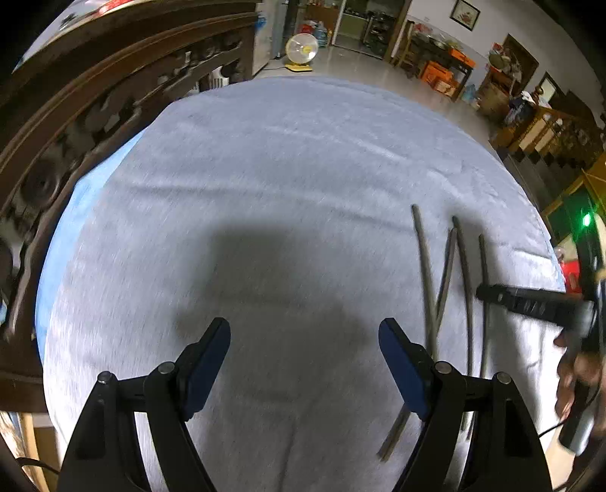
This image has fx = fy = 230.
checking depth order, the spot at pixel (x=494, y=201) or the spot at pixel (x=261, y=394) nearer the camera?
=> The spot at pixel (x=261, y=394)
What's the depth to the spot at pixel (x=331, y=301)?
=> About 17.7 centimeters
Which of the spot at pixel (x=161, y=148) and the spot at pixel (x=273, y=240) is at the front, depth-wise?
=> The spot at pixel (x=273, y=240)
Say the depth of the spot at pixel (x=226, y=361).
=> About 14.5 centimeters
